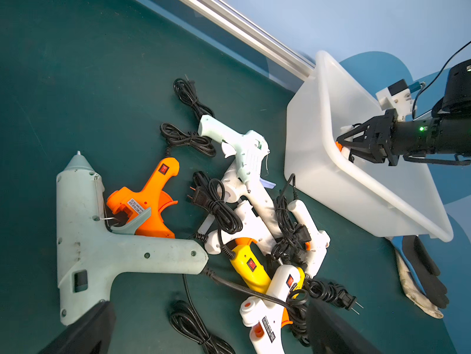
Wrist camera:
Tapping the orange gun at (125, 201) on its left edge sends it which way, away from the centre or toward the centre of the image?
toward the centre
To get farther from the orange gun at (125, 201), which way should the gripper slide sideways in the camera's view, left or right?
right
